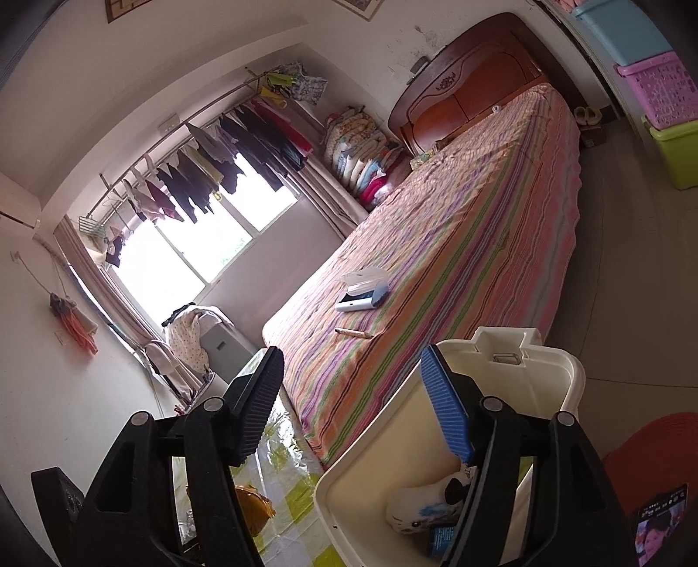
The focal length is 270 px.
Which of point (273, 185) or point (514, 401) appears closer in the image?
point (514, 401)

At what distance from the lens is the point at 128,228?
74.13 inches

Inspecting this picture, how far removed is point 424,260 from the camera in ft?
1.573

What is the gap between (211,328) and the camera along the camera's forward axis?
205.1 cm

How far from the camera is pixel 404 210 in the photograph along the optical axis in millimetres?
1042

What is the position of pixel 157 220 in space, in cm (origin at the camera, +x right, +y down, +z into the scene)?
(-200.0, -67.8, 219.0)

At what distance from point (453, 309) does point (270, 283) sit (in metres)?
2.609

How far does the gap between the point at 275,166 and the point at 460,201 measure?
2.327 meters

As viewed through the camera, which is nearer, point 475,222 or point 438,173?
point 475,222

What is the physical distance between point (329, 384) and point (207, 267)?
8.888 ft

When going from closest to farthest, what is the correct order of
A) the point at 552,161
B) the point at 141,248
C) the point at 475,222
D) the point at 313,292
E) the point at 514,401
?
the point at 514,401
the point at 475,222
the point at 552,161
the point at 313,292
the point at 141,248

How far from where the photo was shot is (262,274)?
2.801m

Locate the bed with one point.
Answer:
(458, 271)

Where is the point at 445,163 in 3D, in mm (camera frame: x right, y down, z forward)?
(498, -648, 1252)

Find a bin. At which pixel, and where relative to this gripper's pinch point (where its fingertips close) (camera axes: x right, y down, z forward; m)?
[515,353], offset (0.140, 0.022, 0.064)

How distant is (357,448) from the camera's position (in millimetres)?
228

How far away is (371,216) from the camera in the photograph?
1.742 metres

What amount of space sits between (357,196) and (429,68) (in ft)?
5.380

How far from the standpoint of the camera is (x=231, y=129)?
213.2 centimetres
